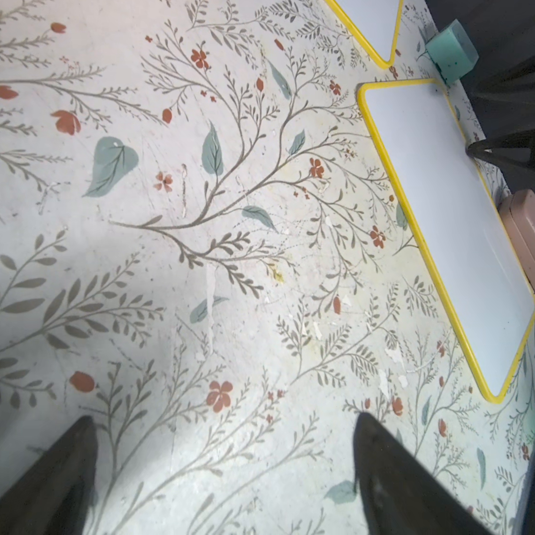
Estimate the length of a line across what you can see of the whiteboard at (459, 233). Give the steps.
Physical span ≈ 30.7 cm
Opposite edges: (393, 82), (517, 365)
Apparent span = √((517 - 393)² + (365 - 82)²) = 309 px
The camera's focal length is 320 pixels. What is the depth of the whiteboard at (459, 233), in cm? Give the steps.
Distance = focal length · physical span / apparent span = 320 · 30.7 / 309 = 31.8 cm
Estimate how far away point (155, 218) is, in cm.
15.7
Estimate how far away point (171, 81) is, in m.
0.182
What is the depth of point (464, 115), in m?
0.445
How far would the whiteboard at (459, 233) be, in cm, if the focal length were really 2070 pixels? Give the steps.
Distance = focal length · physical span / apparent span = 2070 · 30.7 / 309 = 205.7 cm
